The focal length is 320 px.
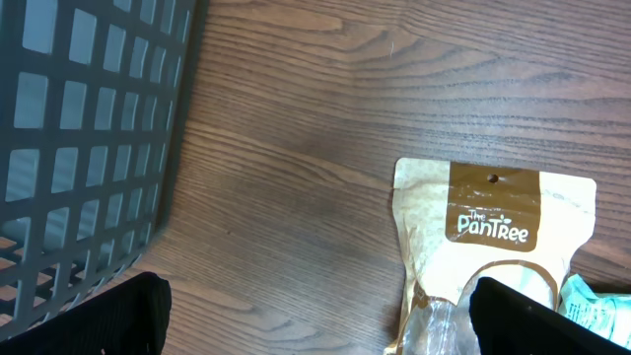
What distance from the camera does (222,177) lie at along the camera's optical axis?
1.030ft

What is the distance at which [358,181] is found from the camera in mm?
289

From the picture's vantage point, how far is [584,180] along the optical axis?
25.4 cm

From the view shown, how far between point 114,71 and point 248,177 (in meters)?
0.144

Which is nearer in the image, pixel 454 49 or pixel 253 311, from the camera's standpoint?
pixel 454 49

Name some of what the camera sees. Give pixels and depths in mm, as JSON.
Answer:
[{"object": "basket", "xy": [90, 118], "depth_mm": 183}]

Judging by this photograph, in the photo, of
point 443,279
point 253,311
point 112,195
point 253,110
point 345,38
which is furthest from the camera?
point 253,311

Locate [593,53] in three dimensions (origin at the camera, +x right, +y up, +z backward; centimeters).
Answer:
(21.2, 9.6, -24.4)

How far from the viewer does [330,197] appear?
11.65 inches

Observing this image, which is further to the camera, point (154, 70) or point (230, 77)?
point (230, 77)

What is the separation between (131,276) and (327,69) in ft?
0.987

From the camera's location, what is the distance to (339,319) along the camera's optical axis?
12.12 inches

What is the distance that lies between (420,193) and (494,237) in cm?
6.4

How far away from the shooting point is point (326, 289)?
1.006ft

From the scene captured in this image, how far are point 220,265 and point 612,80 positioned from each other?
0.374 m

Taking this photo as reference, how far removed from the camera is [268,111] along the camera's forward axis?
29.8cm

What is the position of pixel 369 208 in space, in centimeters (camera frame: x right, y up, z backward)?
(4.7, -2.7, -29.0)

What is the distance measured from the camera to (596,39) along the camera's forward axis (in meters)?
0.242
